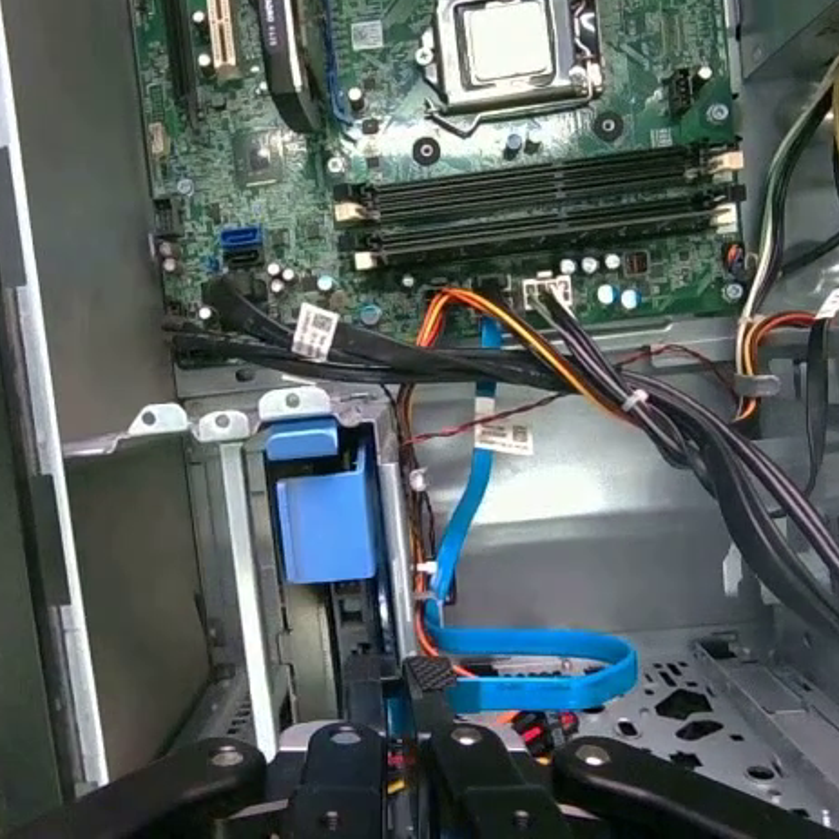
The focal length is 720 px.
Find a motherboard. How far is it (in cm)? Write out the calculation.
Position in the image: (374, 140)
Endpoints: (149, 154), (740, 154)
Size in the image = 740 − 149 = 591 px
Physical size ≈ 24.1 cm
Distance from the camera = focal length × physical size / size in the image = 720 × 24.1 / 591 = 29.4 cm
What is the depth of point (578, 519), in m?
0.325
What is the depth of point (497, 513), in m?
0.328
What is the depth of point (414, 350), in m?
0.241
